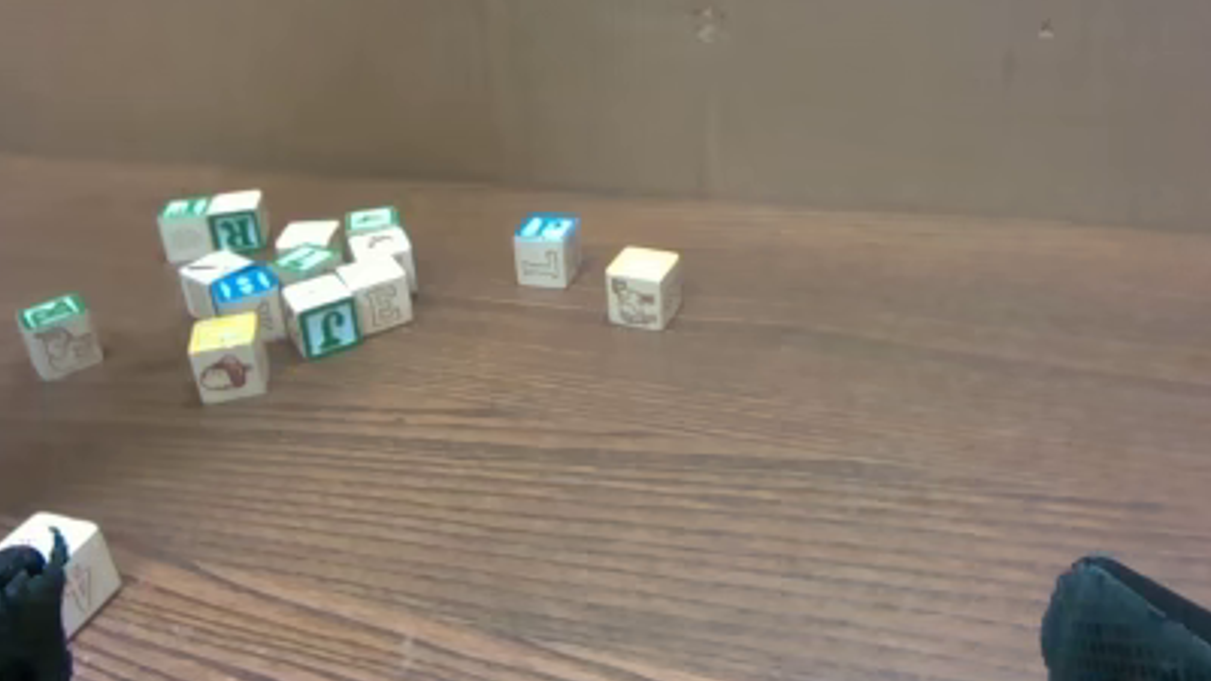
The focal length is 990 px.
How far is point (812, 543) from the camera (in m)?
0.36
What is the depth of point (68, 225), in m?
0.69
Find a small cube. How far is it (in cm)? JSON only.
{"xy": [59, 334], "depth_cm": 49.4}
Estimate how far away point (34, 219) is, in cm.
70.8
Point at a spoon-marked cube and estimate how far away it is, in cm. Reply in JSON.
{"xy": [228, 340], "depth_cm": 46.3}
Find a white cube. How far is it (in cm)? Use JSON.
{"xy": [92, 579], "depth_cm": 34.9}
